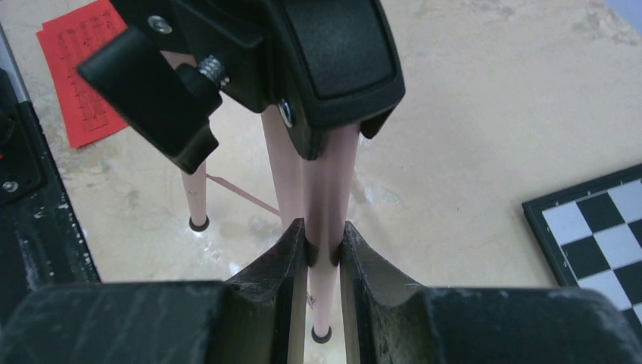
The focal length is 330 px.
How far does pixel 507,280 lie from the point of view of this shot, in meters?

It's roughly 0.339 meters from the lens.

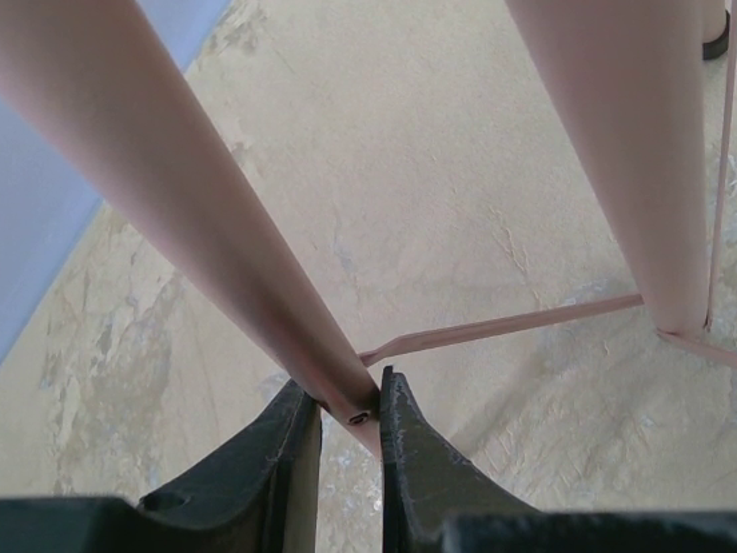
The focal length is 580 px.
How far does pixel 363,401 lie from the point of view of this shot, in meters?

It's roughly 0.129 meters from the lens.

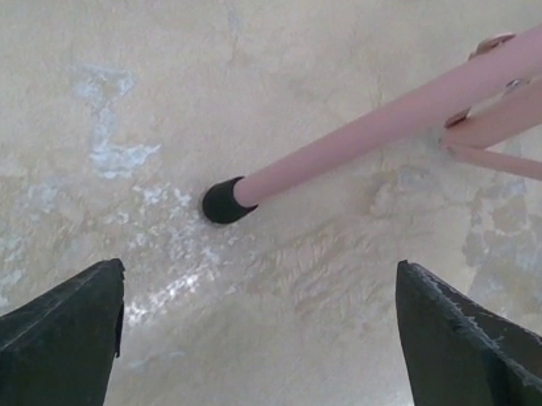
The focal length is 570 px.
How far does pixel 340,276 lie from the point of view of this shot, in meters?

It's roughly 0.295 meters from the lens.

